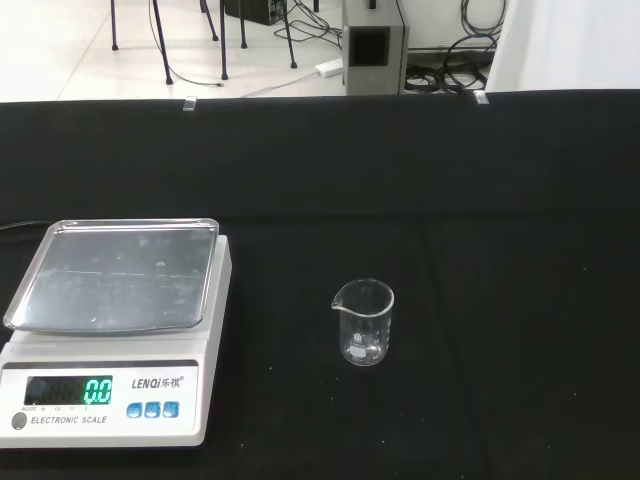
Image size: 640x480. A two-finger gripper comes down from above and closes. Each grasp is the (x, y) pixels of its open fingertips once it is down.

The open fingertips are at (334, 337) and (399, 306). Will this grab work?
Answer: Yes

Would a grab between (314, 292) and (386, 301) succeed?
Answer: No

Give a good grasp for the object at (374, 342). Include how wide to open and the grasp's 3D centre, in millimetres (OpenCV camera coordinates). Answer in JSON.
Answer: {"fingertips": [[321, 313], [402, 319]], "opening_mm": 80, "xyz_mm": [38, 76, 606]}

